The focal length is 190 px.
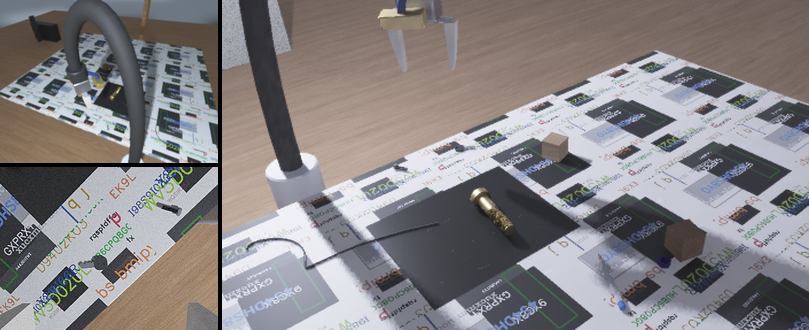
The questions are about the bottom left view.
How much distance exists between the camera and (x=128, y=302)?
1.049 meters

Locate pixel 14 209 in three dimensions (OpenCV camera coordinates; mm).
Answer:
(-129, -53, 275)

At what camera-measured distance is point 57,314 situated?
0.944 ft

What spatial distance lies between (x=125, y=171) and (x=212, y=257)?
0.888 meters

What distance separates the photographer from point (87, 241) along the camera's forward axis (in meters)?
0.266

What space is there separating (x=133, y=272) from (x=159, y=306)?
0.853m

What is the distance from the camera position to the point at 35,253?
0.279 meters

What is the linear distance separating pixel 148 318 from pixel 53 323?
2.824 feet

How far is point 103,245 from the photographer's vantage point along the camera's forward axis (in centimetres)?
26.4

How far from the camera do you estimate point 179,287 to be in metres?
0.997

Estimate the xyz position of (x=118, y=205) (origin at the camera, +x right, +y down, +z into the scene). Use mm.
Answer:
(13, -57, 254)

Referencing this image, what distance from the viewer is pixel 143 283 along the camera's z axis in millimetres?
1022

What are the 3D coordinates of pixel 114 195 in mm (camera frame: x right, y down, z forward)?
(7, -70, 253)

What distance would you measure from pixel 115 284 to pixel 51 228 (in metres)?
0.118

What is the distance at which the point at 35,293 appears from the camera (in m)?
0.288

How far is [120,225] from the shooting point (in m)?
0.257
